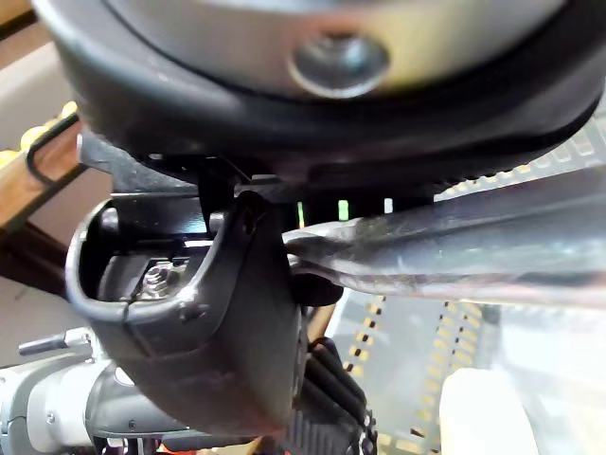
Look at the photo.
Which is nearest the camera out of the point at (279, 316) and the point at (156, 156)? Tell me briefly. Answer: Should be the point at (156, 156).
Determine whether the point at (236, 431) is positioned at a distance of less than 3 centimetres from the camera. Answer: no
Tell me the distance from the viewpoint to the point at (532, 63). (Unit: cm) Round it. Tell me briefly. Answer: About 4 centimetres from the camera.
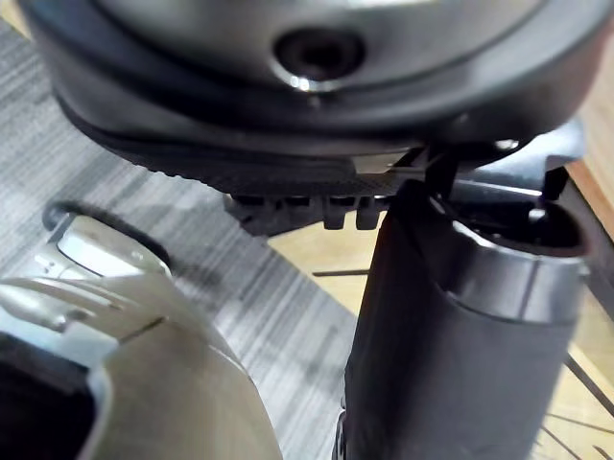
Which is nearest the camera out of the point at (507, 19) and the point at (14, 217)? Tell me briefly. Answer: Should be the point at (507, 19).
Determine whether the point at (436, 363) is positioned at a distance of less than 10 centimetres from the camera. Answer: yes
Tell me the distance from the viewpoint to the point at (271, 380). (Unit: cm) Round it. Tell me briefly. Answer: About 75 centimetres from the camera.
